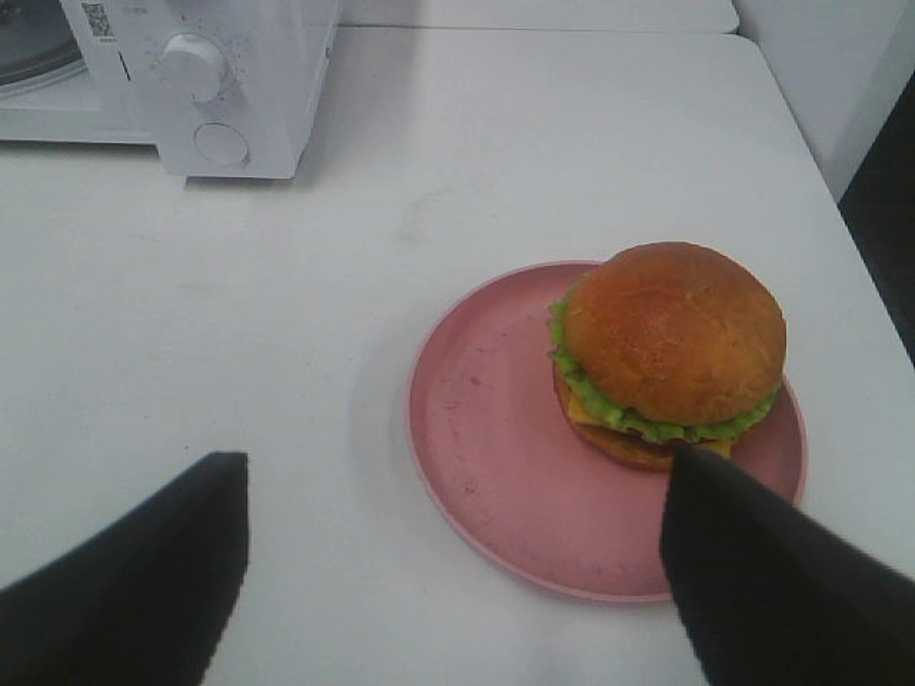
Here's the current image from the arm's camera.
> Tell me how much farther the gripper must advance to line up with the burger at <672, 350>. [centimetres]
Approx. 19.3 cm
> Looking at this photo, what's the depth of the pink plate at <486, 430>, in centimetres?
Approx. 39.6 cm
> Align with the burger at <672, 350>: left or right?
Right
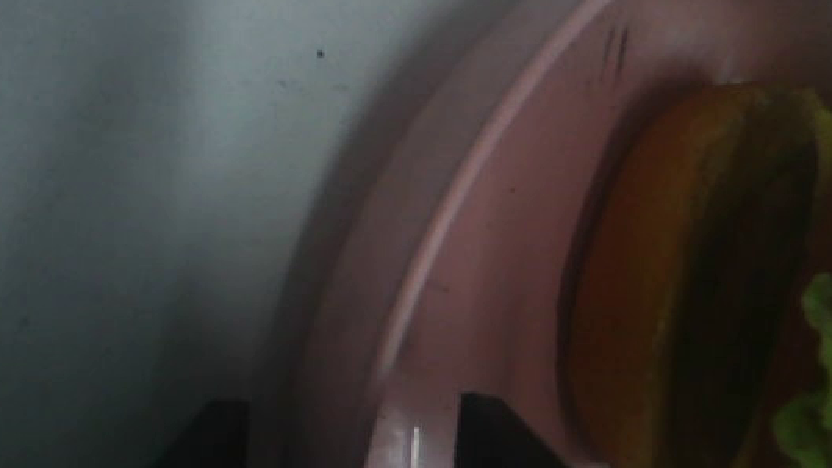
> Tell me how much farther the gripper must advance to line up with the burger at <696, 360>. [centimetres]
Approx. 3.1 cm
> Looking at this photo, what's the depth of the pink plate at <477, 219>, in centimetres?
Approx. 14.7 cm
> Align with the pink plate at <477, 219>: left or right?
Right
